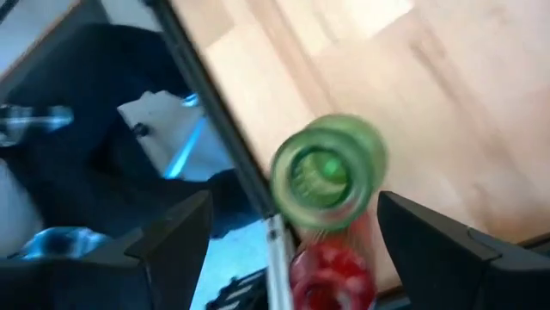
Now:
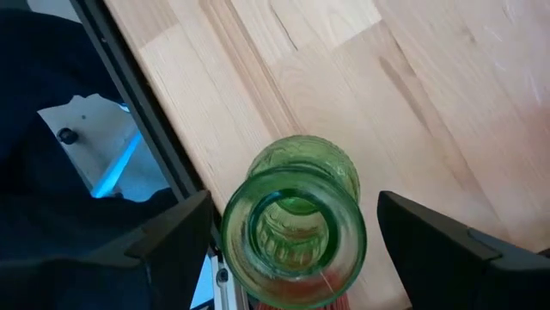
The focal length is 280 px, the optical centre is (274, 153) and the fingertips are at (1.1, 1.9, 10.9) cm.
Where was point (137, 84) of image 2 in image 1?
[203, 80]
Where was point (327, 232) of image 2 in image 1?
[344, 184]
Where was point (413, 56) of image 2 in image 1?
[444, 40]
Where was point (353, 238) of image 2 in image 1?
[362, 189]
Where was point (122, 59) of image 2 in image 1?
[191, 59]
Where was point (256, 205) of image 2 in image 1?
[297, 153]
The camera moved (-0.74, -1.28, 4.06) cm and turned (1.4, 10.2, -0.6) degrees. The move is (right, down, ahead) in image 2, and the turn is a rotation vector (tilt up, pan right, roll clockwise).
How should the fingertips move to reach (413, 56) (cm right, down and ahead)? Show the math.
Same point in image 1: (444, 40)
Lens distortion: small
With the camera's turn undone = (444, 40) rotated by (-1.4, -10.2, 0.6) degrees = (382, 58)
Shift in x = 382 − 413 = -31 px
Pixels from centre = 382 − 274 = 108 px
Depth = (focal length × move right − pixels from centre × move ahead) ÷ shift = (280 × (-0.74) − 108 × 4.06) ÷ (-31) = (-207.2 − 438.48) ÷ (-31) = -645.68 ÷ (-31) = 20.8 cm
Right of the camera ≈ 10.5 cm
Down from the camera ≈ -7.3 cm
From the fingertips = (right, down, depth) − fingertips = (10.5, -7.3, 20.8) − (1.1, 1.9, 10.9) = (9.4, -9.2, 9.9) cm
Between the fingers? no
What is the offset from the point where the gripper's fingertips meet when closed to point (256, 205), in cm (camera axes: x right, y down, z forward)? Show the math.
Same point in image 1: (297, 153)
Lens distortion: small
With the camera's turn undone = (297, 153) rotated by (-1.4, -10.2, 0.6) degrees = (247, 160)
Shift in y = 160 − 205 = -45 px
Pixels from centre = 160 − 153 = 7 px
Depth = (focal length × move down − pixels from centre × move ahead) ÷ shift = (280 × (-1.28) − 7 × 4.06) ÷ (-45) = (-358.4 − 28.42) ÷ (-45) = -386.82 ÷ (-45) = 8.6 cm
Right of the camera = (x − centre x) × depth ÷ focal length = (256 − 274) × 8.6 ÷ 280 = -0.6 cm
Down from the camera = (y − centre y) × depth ÷ focal length = (205 − 153) × 8.6 ÷ 280 = 1.6 cm
From the fingertips = (right, down, depth) − fingertips = (-0.6, 1.6, 8.6) − (1.1, 1.9, 10.9) = (-1.7, -0.3, -2.3) cm
Between the fingers? maybe
